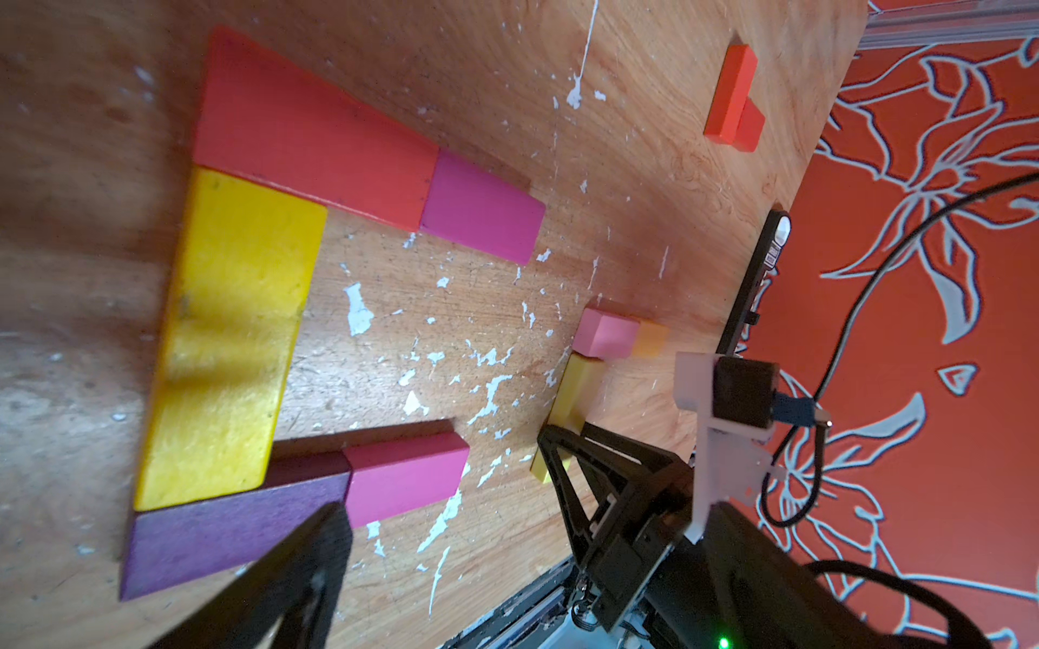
What is the distance between the camera and the pink block at (406,474)? Reply in plain English.
About 16.2 centimetres from the camera.

What is the distance between the camera and the purple block at (478,212)? Reply in plain English.
About 14.3 centimetres from the camera.

What is the distance between the camera and the long yellow block at (250,237)? Reply in plain English.
About 9.6 centimetres from the camera.

What is the distance between the camera and the red block at (283,131)? Reply in plain English.
About 9.4 centimetres from the camera.

More than 5 centimetres wide: is that true of the pink block at (406,474)?
No

Need to know how long the long yellow block at (250,237) is before moving on. Reply in plain English.
Around 8.8 centimetres long.

